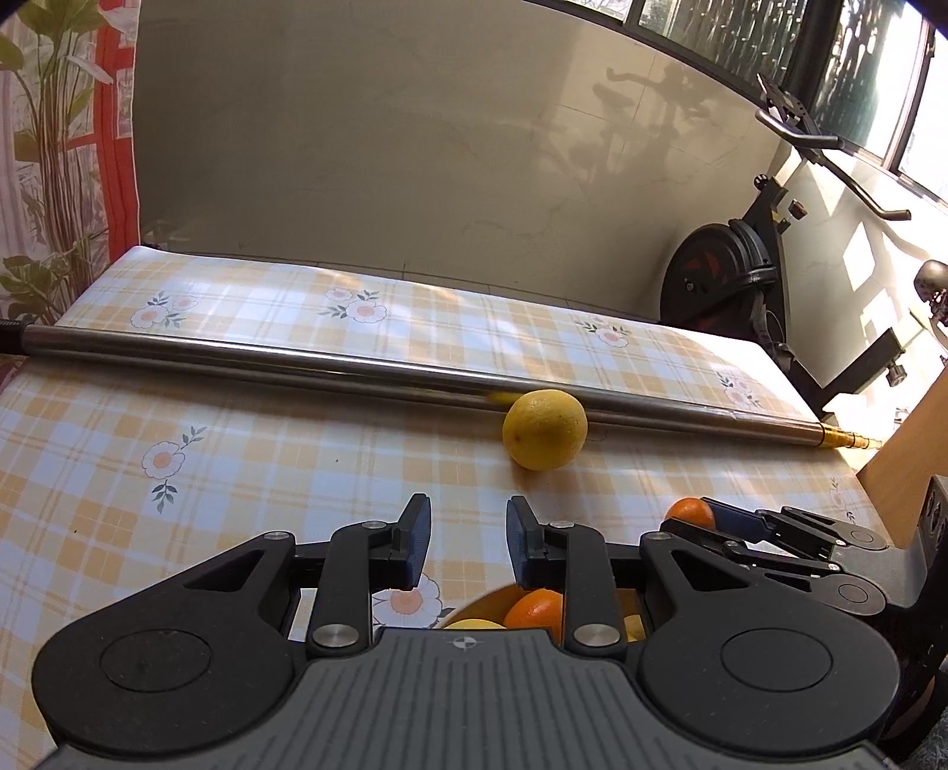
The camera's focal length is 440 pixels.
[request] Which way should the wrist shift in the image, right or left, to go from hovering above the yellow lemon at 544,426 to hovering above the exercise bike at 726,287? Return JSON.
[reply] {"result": "right"}
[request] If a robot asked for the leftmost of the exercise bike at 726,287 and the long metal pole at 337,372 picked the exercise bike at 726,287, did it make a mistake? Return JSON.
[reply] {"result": "yes"}
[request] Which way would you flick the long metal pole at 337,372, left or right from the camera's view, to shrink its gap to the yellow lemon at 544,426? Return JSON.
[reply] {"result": "right"}
